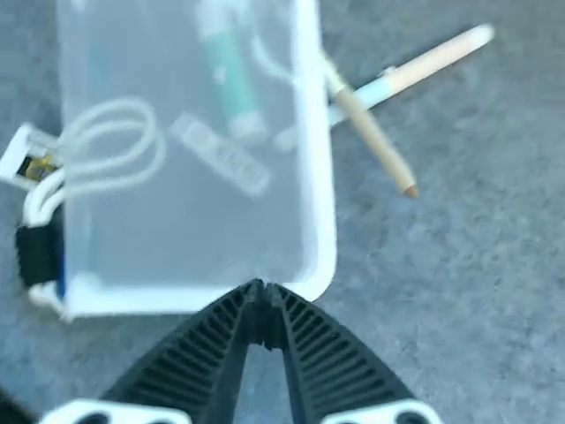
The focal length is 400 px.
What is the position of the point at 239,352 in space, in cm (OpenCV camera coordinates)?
(-1.5, 3.8, 10.8)

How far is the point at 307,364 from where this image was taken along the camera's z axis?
0.301ft

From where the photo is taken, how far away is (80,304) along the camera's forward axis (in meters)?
0.197

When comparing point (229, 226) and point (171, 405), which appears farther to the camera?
point (229, 226)

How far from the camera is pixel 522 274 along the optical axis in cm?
21.1

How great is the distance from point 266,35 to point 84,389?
21.0cm

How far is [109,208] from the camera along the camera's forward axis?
0.211 m

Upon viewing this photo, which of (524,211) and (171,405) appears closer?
(171,405)

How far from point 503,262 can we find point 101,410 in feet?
0.665

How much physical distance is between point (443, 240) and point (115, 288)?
0.173m

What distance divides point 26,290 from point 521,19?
31.2 cm

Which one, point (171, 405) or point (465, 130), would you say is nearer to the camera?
point (171, 405)

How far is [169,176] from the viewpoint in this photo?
21.4 centimetres

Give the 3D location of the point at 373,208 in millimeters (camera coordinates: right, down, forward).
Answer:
(43, -2, 215)

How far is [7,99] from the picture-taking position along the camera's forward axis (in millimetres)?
217

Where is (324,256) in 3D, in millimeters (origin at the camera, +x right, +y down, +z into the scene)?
(14, 20, 183)

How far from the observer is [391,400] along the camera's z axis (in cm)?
8.0

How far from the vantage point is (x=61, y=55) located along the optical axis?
0.222 metres

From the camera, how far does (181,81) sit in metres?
0.222

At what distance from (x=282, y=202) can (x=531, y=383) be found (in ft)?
0.523

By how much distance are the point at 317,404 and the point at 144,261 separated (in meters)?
0.153
